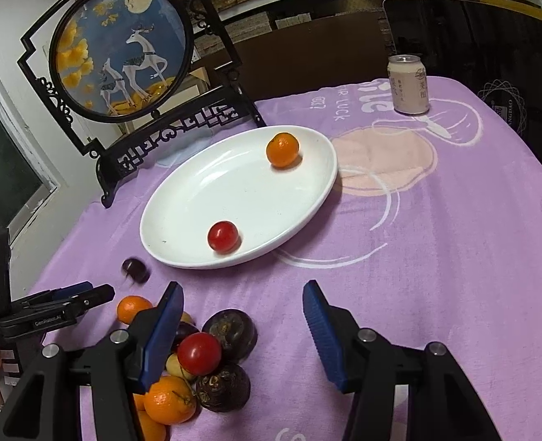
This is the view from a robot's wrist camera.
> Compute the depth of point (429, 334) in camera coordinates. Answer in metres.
I'd say 0.141 metres.
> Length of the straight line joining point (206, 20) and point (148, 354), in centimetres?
I'd say 50.8 centimetres.
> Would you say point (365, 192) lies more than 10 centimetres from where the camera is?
yes
